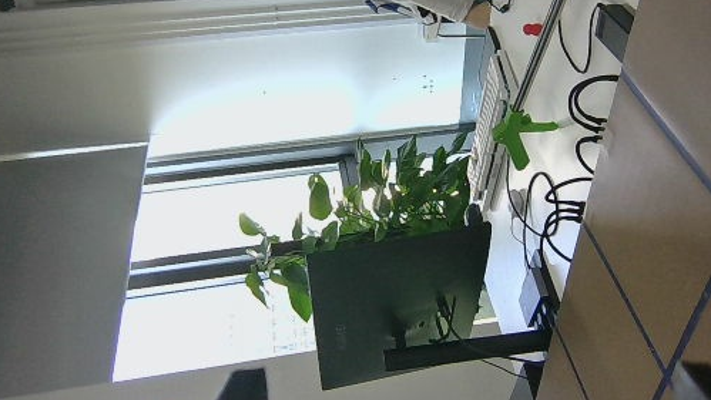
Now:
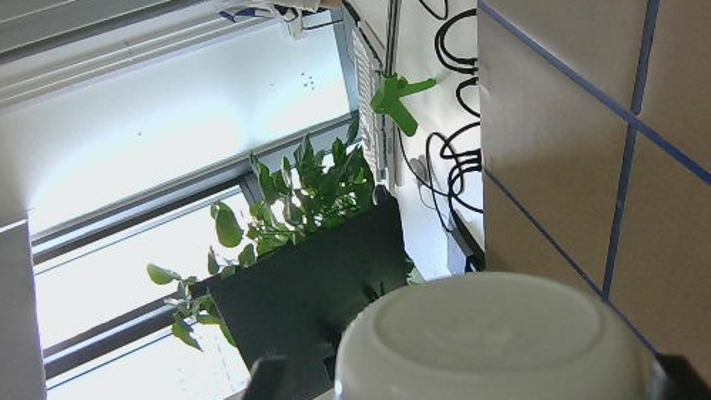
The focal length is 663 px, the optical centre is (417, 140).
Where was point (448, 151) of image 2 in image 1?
[552, 196]
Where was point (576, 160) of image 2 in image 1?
[675, 242]
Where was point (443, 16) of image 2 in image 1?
[583, 70]
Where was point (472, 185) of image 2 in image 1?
[565, 233]
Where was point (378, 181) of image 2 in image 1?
[473, 200]
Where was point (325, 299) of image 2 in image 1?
[401, 296]
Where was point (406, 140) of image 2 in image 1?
[514, 171]
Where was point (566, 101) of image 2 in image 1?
[681, 187]
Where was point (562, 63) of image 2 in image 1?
[686, 151]
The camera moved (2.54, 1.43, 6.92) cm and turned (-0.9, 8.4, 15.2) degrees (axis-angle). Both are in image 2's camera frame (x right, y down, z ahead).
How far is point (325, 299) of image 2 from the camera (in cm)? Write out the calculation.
In image 1: (401, 296)
Lens distortion: small
With the camera's turn undone = (401, 296) rotated by (0.9, -8.4, -15.2) degrees = (345, 298)
Disparity in x = 345 − 325 = 20 px
Pixels from centre = 345 − 417 = -72 px
Depth = (focal length × move right − pixels from centre × move ahead) ÷ disparity = (663 × 2.54 − (-72) × 6.92) ÷ 20 = (1684.02 − (-498.24)) ÷ 20 = 2182.26 ÷ 20 = 109.1 cm
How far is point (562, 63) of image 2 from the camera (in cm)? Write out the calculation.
In image 1: (686, 151)
Lens distortion: small
With the camera's turn undone = (686, 151) rotated by (0.9, -8.4, -15.2) degrees = (572, 85)
Disparity in y = 85 − 63 = 22 px
Pixels from centre = 85 − 140 = -55 px
Depth = (focal length × move down − pixels from centre × move ahead) ÷ disparity = (663 × 1.43 − (-55) × 6.92) ÷ 22 = (948.09 − (-380.6)) ÷ 22 = 1328.69 ÷ 22 = 60.4 cm
